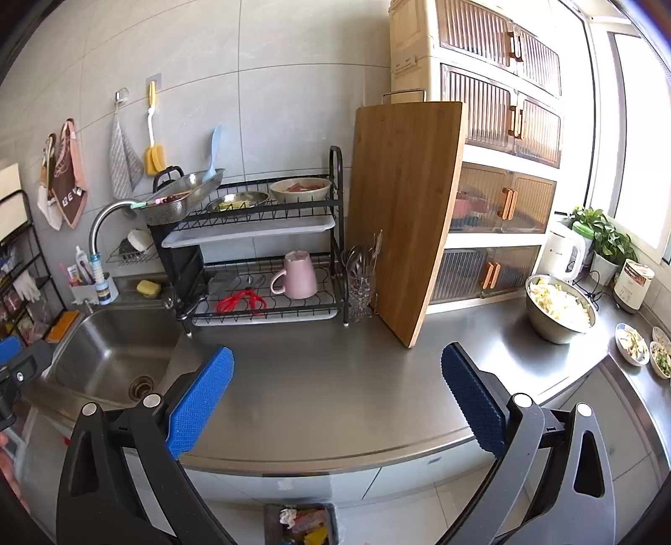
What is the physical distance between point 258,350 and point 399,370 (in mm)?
312

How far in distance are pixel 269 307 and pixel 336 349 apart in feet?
0.630

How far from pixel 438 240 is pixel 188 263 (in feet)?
2.003

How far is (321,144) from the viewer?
2.035 feet

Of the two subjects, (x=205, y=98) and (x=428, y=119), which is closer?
(x=428, y=119)

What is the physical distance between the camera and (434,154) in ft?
1.248

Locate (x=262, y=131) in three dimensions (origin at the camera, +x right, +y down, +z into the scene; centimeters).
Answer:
(-18.9, -37.6, 57.7)

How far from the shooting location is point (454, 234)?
0.529m

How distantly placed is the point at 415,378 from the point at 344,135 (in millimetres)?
612

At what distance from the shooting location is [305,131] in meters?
0.594

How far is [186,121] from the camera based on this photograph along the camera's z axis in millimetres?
518

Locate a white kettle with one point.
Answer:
[563,252]

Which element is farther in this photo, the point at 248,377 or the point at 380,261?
the point at 380,261

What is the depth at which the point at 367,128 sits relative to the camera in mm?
549

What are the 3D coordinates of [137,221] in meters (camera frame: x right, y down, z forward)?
(-0.624, -0.171, 0.629)

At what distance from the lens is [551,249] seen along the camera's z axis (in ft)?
1.955

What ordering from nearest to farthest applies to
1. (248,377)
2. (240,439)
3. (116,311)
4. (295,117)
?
(240,439) < (248,377) < (295,117) < (116,311)

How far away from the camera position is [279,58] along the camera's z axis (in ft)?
1.551
